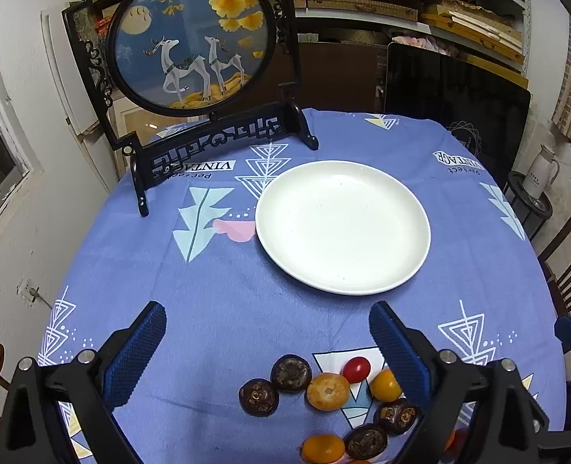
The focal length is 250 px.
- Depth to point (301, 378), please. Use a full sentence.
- Relative to the camera, point (301, 378) sits at a depth of 22 cm.
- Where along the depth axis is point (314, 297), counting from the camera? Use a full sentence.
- The camera is separated from point (314, 297) by 30 cm.
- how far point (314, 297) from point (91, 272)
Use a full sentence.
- distance from point (314, 297) to point (91, 272) is roughly 36 cm
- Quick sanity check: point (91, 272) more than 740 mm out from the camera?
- No
